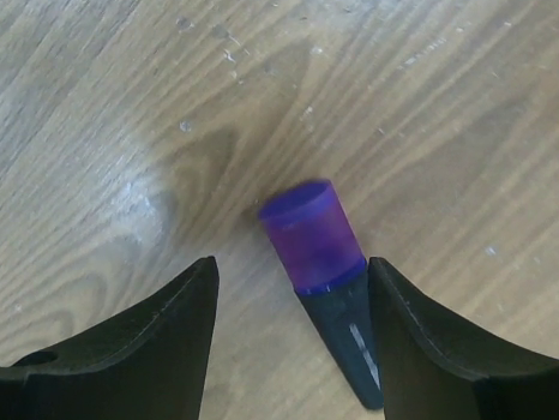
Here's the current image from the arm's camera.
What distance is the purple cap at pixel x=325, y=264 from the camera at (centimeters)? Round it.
About 16 cm.
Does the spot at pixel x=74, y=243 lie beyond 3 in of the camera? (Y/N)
Y.
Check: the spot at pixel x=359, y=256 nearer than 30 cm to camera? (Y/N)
Y.
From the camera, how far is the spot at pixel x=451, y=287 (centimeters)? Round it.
About 19 cm.
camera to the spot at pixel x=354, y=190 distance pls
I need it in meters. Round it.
About 0.16 m.
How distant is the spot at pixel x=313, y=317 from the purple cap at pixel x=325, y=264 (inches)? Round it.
About 1 in.
